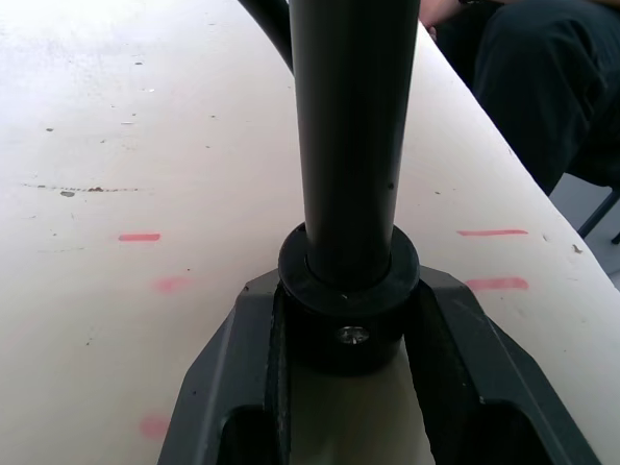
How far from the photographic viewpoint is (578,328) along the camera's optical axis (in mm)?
107

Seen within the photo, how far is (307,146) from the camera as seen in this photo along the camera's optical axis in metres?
0.064

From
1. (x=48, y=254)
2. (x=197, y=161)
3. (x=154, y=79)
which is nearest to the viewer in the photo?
(x=48, y=254)

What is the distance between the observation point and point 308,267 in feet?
0.265

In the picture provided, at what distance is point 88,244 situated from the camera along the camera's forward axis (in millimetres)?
111

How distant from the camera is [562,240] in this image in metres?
0.132

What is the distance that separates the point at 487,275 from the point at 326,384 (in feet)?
0.191

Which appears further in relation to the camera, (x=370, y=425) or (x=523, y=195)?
(x=523, y=195)

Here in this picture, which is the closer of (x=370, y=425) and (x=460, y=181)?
(x=370, y=425)

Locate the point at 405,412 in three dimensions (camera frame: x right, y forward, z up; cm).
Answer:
(2.0, 8.7, -3.8)

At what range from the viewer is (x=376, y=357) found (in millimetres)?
84

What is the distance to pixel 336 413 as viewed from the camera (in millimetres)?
86

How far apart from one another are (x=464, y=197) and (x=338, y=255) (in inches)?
3.35

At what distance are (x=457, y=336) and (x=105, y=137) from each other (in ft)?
0.442

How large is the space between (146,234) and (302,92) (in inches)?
2.95

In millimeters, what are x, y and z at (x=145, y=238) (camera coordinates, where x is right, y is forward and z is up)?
(-46, 115, -2)

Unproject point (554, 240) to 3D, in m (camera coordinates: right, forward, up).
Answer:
(0.078, 0.132, -0.002)

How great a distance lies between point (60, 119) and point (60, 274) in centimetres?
7.6

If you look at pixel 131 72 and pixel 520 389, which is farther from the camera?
pixel 131 72

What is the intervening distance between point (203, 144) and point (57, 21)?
5.16 inches

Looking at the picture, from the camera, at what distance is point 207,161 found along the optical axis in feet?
0.465

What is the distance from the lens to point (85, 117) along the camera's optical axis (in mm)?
153

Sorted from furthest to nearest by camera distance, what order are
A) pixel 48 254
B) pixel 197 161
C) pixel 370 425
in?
pixel 197 161
pixel 48 254
pixel 370 425
